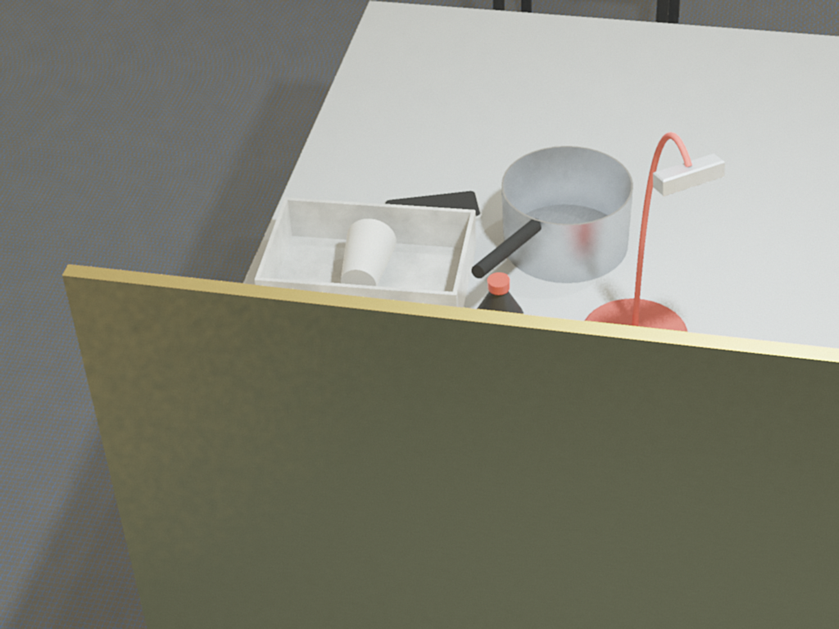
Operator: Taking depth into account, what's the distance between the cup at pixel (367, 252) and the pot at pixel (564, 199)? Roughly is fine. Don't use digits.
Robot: thirty-seven centimetres
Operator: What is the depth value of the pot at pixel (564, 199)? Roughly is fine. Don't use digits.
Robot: two hundred sixty-four centimetres
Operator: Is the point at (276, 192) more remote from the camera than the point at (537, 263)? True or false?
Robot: true
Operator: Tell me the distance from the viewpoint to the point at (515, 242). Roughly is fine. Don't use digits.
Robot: two hundred thirty-nine centimetres
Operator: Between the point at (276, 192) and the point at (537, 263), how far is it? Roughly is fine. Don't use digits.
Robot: one hundred forty-four centimetres
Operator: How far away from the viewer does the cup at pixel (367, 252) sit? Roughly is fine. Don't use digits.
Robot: two hundred forty-seven centimetres
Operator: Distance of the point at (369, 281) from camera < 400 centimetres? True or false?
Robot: true
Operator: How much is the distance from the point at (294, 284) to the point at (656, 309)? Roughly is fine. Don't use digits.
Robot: fifty-three centimetres
